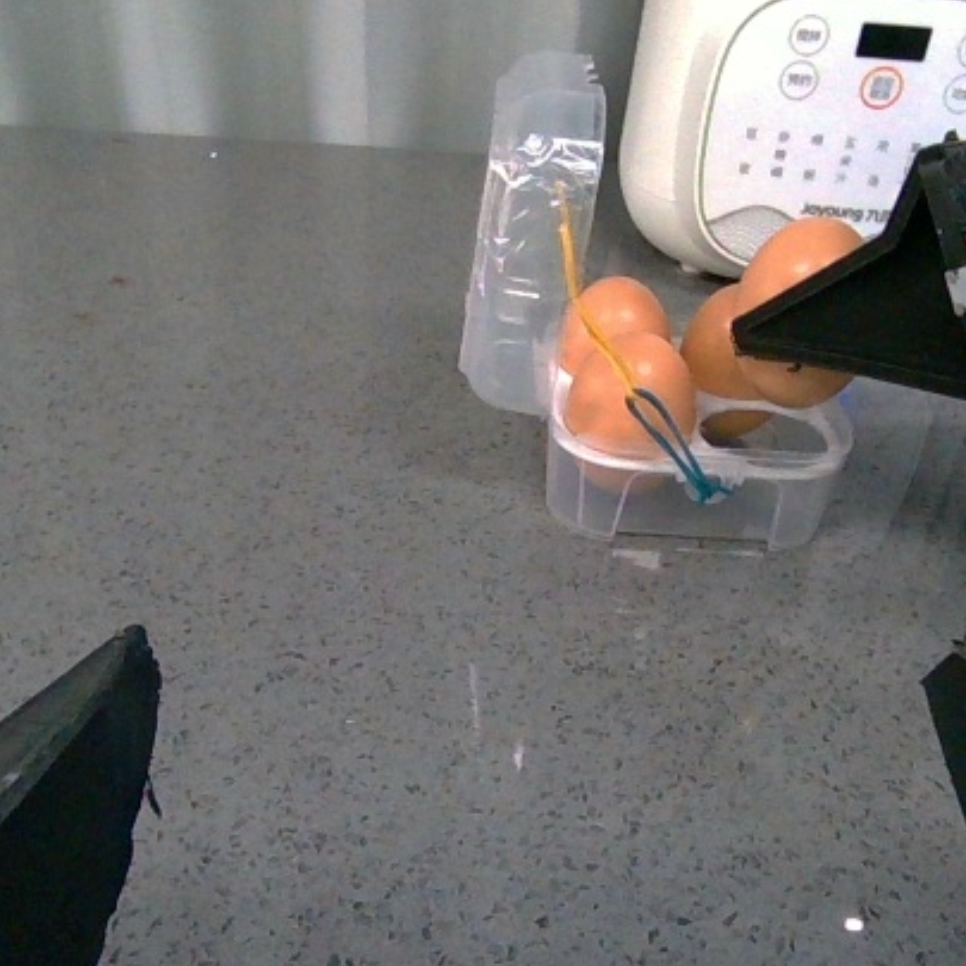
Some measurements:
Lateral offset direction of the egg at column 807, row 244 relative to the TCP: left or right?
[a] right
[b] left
a
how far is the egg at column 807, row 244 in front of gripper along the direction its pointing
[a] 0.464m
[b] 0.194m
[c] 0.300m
b
